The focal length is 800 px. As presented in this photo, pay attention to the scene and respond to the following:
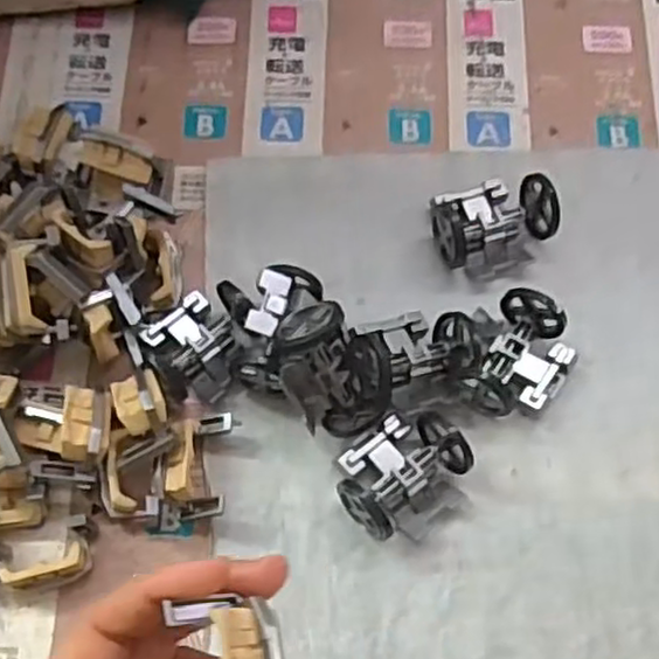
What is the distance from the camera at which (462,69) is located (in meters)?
0.420

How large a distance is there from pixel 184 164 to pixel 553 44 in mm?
189

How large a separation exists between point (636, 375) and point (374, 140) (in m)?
0.159

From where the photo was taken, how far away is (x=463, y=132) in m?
0.403

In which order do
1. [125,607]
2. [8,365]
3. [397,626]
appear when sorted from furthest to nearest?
[8,365] > [397,626] > [125,607]

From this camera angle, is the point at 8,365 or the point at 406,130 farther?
the point at 406,130

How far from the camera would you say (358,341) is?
328 mm

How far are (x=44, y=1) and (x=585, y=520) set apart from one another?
0.353 metres

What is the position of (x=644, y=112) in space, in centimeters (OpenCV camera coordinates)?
(14.5, -9.7, 41.3)

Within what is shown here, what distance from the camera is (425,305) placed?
35.9cm

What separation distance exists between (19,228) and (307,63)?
6.73 inches

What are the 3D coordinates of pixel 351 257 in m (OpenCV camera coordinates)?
(0.009, -0.030, 0.369)

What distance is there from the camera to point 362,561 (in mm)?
303

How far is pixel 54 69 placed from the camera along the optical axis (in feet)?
1.345

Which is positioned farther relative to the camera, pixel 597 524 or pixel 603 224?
pixel 603 224

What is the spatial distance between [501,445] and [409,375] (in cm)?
4.9

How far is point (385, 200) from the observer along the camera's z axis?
0.385 m

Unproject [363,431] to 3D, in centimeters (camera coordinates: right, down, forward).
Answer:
(1.3, 4.2, 32.3)

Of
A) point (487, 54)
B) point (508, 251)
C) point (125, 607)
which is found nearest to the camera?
point (125, 607)

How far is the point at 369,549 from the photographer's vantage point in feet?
1.001

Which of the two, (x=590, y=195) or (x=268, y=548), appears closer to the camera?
(x=268, y=548)

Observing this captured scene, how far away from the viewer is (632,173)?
15.48 inches

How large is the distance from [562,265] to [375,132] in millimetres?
107
